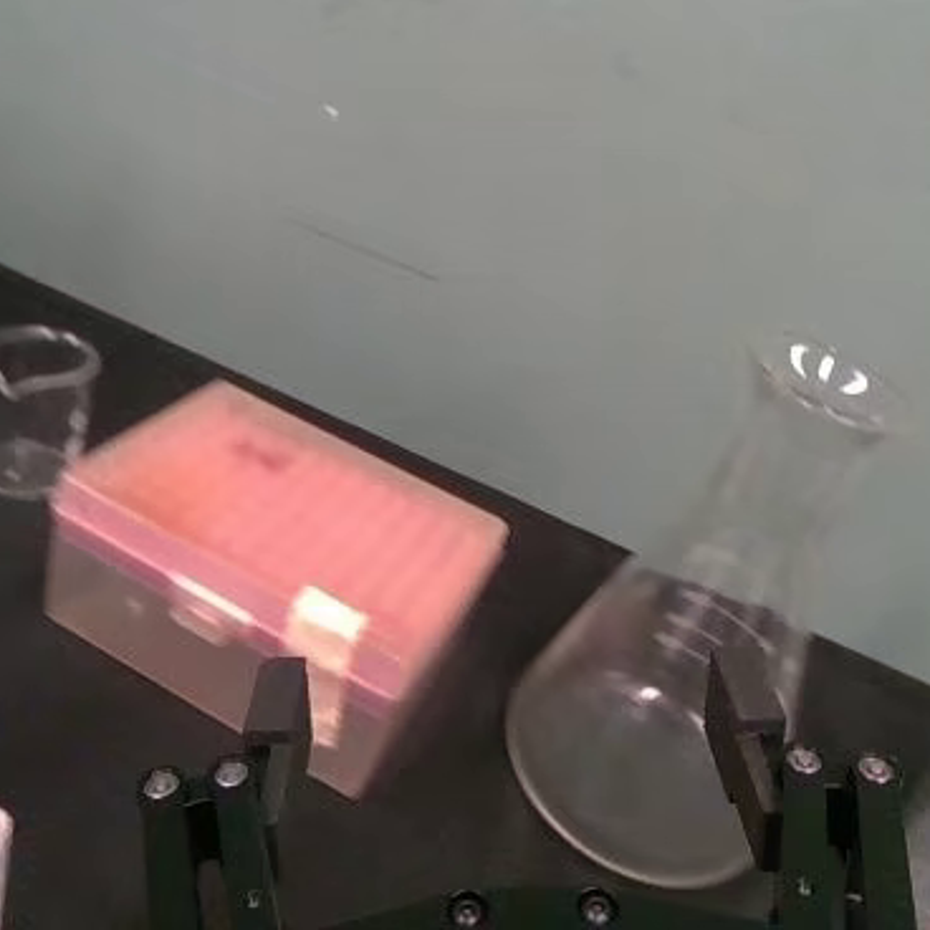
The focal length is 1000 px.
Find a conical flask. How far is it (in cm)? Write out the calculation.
Pixel: (605, 713)
Edge pixels: (604, 863), (776, 340)
Size in pixels = sqrt((776 - 604)^2 + (863 - 340)^2) = 551 px
True size: about 15.6 cm
Distance from the camera = focal length * true size / size in pixels = 1000 * 15.6 / 551 = 28.3 cm
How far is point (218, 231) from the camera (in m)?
0.762
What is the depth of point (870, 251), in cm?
60.3
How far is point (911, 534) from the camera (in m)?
0.653
